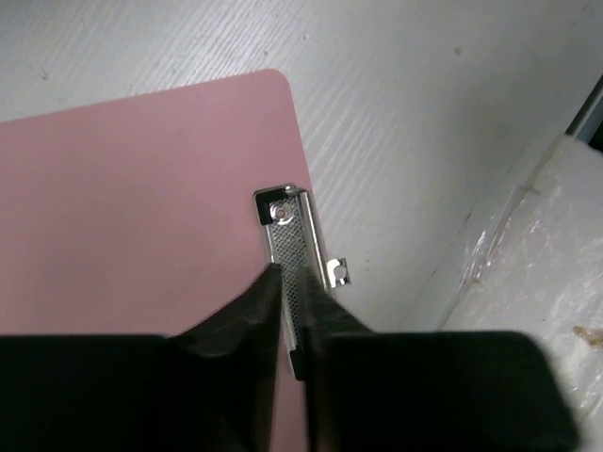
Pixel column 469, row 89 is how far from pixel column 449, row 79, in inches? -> 0.5 inches
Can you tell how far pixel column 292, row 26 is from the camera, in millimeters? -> 186 millimeters
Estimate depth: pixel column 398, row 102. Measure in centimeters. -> 19.0 centimeters
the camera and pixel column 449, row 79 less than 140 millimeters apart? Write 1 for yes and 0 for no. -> 0
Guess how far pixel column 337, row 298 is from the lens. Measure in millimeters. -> 192 millimeters
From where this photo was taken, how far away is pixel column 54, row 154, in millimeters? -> 182 millimeters
